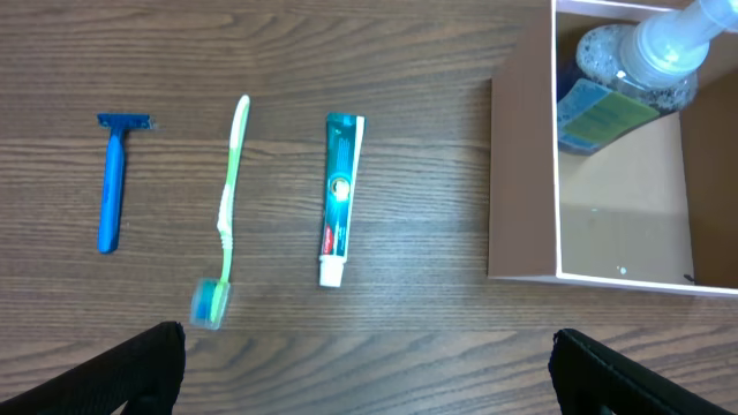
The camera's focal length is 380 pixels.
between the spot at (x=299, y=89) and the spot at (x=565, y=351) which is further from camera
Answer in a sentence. The spot at (x=299, y=89) is the more distant one.
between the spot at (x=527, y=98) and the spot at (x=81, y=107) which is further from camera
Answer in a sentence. The spot at (x=81, y=107) is the more distant one.
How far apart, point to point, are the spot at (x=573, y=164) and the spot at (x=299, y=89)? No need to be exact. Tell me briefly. Approximately 254 mm.
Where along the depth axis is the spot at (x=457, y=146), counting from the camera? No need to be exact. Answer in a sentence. I'd say 330 mm.
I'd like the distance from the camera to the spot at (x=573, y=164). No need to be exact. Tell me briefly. Maybe 334 mm.
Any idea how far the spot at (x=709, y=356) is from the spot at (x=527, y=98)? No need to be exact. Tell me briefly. About 271 mm, straight-line.
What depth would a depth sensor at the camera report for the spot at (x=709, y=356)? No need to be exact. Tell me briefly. 312 mm.
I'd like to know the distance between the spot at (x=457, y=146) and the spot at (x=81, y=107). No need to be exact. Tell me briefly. Estimated: 321 mm.
